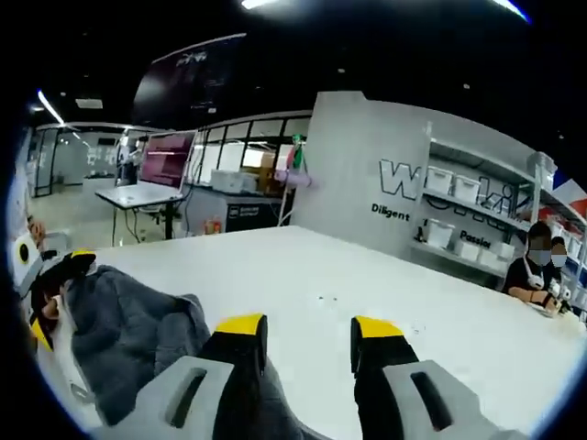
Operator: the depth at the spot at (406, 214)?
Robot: 2307 mm
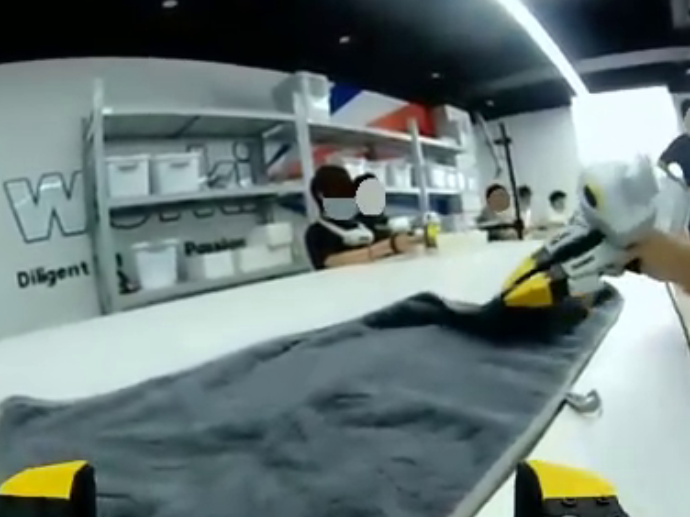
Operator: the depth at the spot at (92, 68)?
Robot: 2273 mm
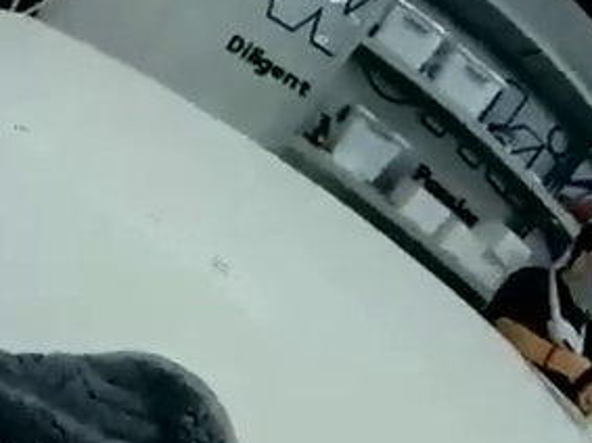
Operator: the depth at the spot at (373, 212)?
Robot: 2525 mm
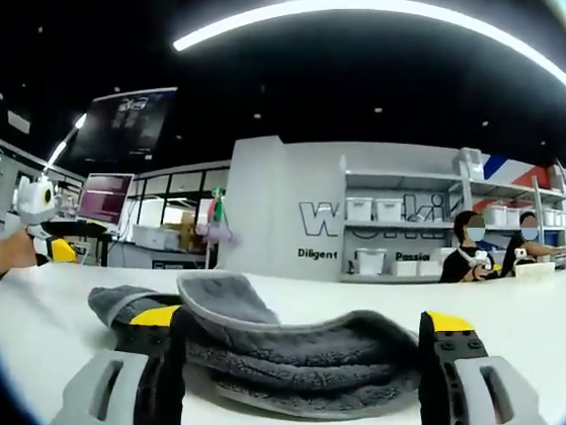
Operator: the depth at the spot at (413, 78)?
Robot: 1741 mm
